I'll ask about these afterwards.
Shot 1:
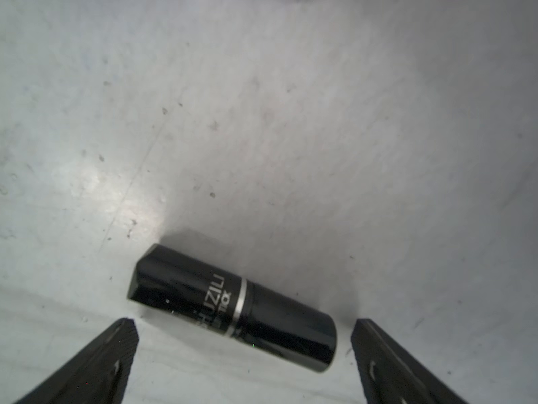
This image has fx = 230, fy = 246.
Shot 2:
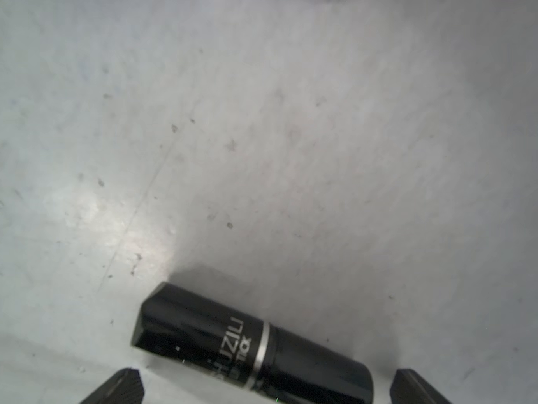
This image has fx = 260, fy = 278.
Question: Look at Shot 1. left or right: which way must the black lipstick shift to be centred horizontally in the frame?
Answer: right

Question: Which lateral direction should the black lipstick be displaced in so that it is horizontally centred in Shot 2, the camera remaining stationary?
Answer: right

